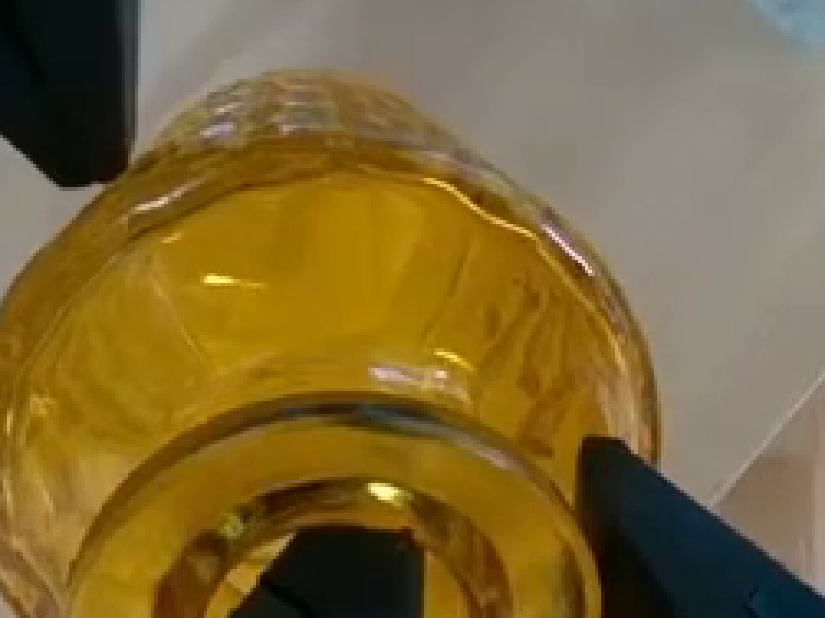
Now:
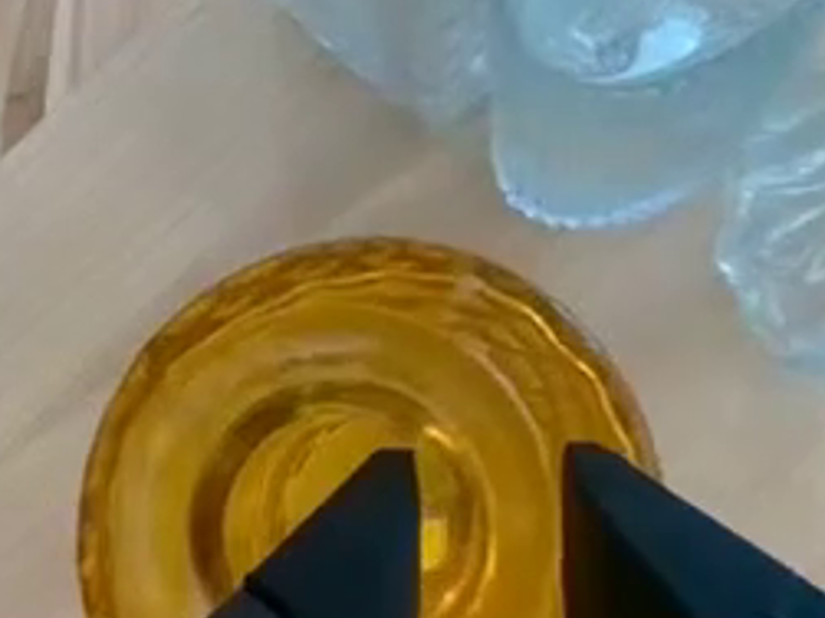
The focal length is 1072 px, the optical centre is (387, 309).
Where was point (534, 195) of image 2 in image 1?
out of view
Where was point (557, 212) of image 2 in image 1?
out of view
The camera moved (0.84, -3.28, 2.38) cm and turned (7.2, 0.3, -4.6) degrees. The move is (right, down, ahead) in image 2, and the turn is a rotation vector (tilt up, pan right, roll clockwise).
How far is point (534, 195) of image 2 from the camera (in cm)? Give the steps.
In image 1: out of view, so can't triangulate
Depth ≈ 20.6 cm
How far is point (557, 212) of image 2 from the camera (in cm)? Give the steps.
In image 1: out of view, so can't triangulate
Depth ≈ 20.8 cm
